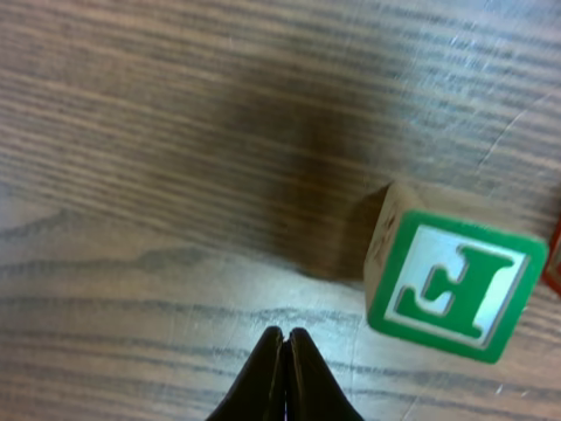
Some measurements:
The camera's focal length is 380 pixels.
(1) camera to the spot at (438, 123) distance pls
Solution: 10.0 centimeters
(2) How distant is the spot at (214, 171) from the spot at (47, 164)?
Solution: 5.8 centimeters
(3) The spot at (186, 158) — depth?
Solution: 11.5 centimeters
